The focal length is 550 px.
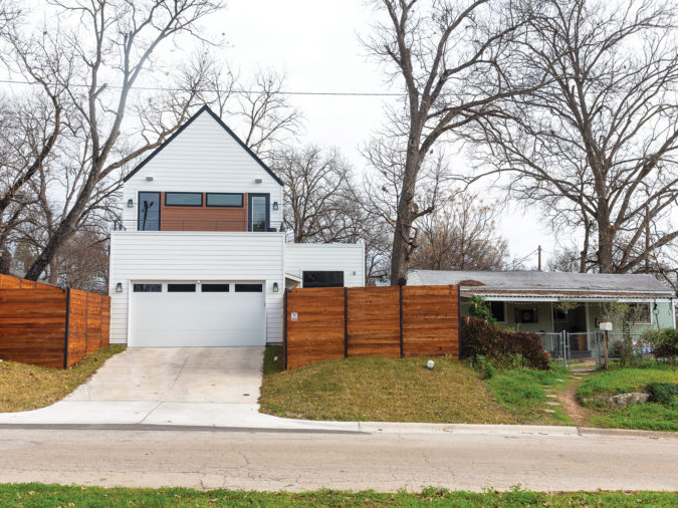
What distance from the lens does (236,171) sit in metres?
21.6

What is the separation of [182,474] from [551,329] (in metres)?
18.5

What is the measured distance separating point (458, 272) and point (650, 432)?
41.2 feet

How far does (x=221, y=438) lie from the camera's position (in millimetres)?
9009

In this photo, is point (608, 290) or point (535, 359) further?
point (608, 290)

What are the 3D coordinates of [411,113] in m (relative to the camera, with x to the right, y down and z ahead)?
(2.64, -5.11, 20.03)

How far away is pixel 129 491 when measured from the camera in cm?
574

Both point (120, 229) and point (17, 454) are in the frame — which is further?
point (120, 229)

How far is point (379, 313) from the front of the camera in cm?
1516

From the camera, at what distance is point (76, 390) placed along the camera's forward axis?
43.3 ft

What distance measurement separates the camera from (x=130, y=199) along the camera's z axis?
21.1 m

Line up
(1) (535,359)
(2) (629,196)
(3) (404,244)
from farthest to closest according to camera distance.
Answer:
1. (2) (629,196)
2. (3) (404,244)
3. (1) (535,359)

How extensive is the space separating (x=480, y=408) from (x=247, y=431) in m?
4.92

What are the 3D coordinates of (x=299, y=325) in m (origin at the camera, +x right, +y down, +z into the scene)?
(-1.08, 1.99, 15.29)

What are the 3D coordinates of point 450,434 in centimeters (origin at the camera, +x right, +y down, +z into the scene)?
(204, 329, 1000)

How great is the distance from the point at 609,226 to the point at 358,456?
80.9ft

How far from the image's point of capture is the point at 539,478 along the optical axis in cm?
687

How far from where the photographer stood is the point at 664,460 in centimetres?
805

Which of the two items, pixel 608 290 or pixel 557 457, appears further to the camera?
pixel 608 290

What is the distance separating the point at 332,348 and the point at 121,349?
7.44 metres

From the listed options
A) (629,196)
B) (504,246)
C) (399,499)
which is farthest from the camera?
(504,246)

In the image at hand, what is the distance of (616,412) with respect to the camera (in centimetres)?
1139

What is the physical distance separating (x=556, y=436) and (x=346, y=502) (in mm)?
5946
